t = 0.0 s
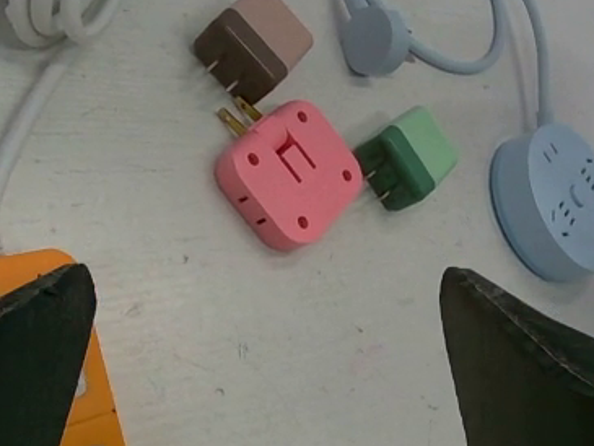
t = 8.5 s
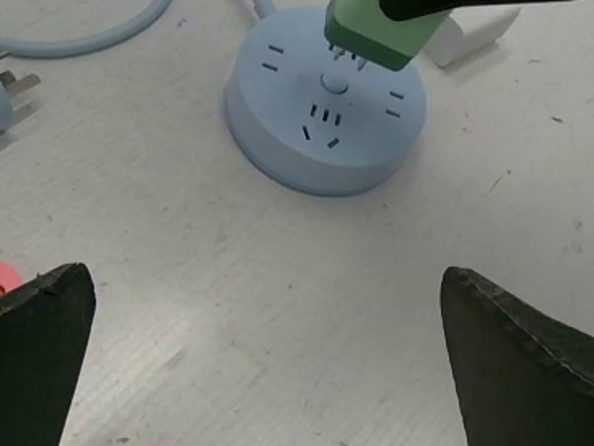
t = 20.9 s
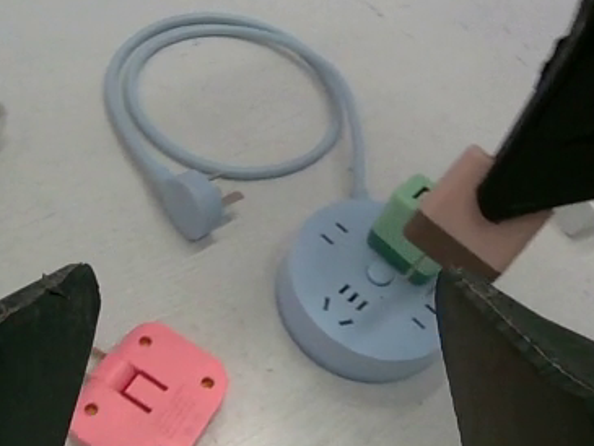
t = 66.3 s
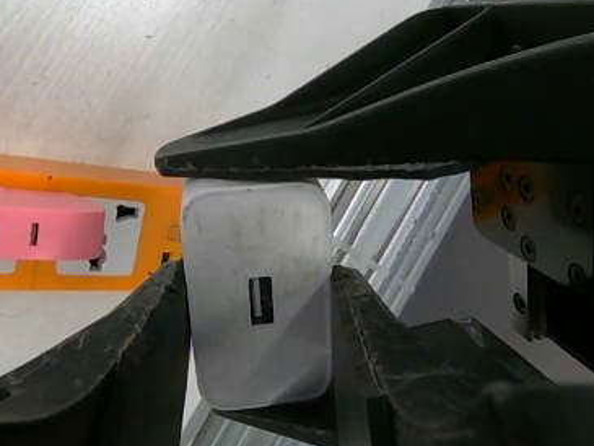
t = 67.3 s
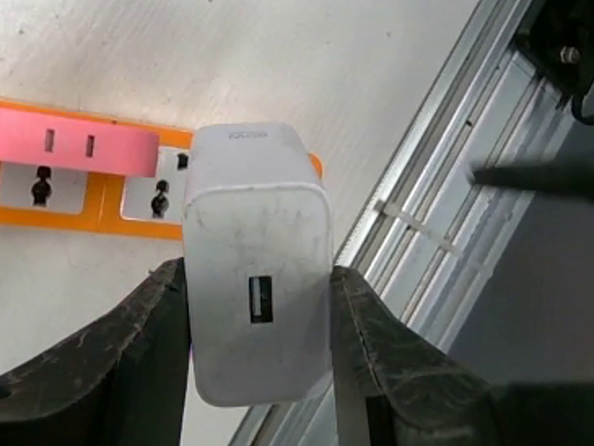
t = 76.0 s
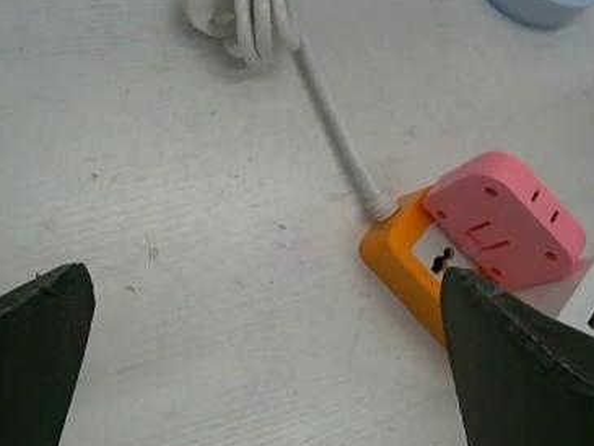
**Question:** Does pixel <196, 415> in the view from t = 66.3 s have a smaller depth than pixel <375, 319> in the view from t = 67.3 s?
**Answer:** No.

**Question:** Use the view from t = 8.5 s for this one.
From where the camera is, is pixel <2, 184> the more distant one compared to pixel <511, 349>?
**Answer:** Yes.

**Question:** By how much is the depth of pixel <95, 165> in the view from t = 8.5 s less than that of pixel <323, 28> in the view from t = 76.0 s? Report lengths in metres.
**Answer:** 0.063m.

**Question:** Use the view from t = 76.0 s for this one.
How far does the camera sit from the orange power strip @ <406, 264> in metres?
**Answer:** Roughly 0.314m.

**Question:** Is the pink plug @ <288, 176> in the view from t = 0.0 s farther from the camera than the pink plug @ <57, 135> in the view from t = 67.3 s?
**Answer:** Yes.

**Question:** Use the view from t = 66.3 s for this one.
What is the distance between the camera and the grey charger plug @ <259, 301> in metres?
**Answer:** Roughly 0.140m.

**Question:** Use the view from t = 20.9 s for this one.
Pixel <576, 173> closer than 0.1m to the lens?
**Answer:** No.

